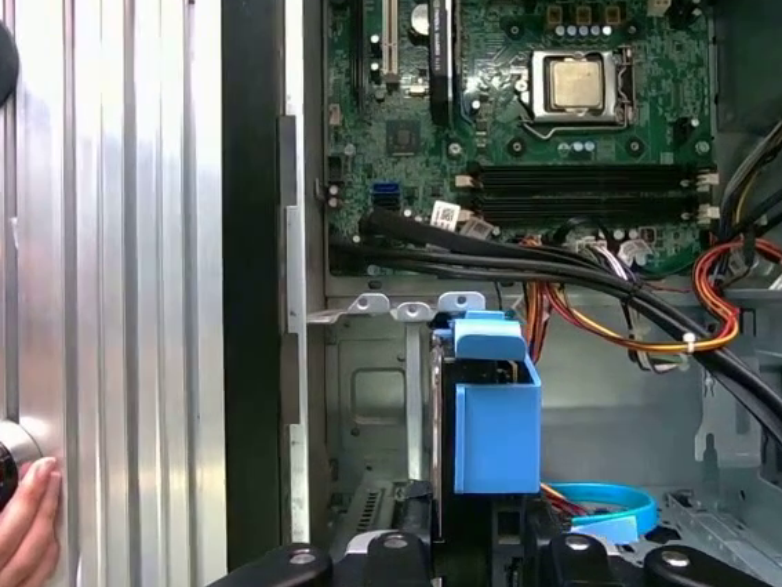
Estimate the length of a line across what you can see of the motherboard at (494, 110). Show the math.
Real span: about 24.2 cm
Endpoints: (327, 110), (710, 110)
Span in the image = 710 - 327 = 383 px
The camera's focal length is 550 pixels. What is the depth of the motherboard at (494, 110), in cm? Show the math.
Depth = focal length * real span / span in the image = 550 * 24.2 / 383 = 34.8 cm
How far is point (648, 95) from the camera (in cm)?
34.4
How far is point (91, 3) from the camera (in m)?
0.359
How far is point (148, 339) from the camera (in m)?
0.355
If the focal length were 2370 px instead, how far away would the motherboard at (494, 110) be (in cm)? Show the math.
Depth = focal length * real span / span in the image = 2370 * 24.2 / 383 = 149.7 cm
